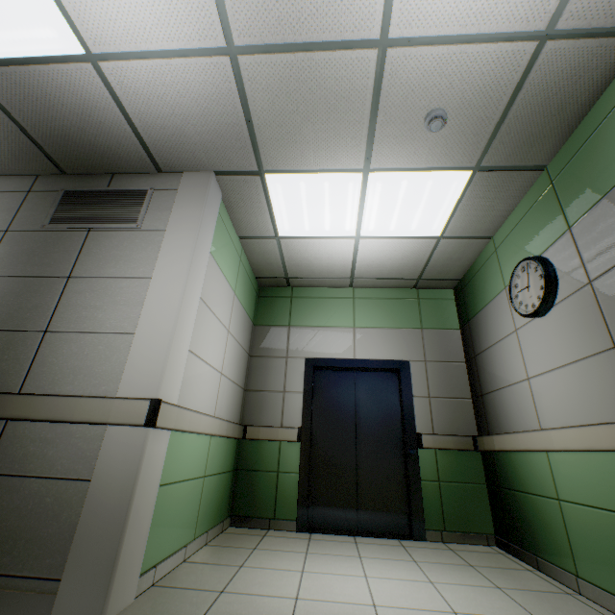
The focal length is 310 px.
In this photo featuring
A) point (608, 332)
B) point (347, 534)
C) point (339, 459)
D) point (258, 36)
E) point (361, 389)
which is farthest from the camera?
point (361, 389)

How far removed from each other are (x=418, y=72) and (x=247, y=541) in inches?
173

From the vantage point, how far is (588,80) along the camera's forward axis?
2123 mm

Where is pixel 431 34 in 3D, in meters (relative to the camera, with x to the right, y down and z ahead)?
(0.78, -1.72, 1.93)

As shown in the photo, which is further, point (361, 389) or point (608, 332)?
point (361, 389)

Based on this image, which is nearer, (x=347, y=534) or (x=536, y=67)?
(x=536, y=67)

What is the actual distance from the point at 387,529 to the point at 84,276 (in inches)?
167

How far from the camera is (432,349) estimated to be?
447cm

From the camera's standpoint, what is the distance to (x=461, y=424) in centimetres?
403

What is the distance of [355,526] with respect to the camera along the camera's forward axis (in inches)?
147

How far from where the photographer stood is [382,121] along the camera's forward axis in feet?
8.06

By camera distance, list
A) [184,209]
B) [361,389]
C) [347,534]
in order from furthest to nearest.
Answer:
[361,389] → [347,534] → [184,209]

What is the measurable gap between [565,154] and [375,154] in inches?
60.8

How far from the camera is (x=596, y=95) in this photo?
2209 mm

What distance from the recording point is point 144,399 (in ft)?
6.80

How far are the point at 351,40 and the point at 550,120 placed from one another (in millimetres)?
1670

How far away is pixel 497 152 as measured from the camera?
2.65m

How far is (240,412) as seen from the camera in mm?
4152

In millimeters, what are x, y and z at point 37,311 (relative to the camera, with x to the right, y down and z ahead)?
(-2162, 35, 2467)

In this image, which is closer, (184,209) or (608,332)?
(608,332)

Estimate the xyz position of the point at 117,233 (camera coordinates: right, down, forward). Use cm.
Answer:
(-170, -66, 276)

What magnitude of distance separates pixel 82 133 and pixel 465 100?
10.4ft

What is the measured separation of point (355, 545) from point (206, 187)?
12.8 ft
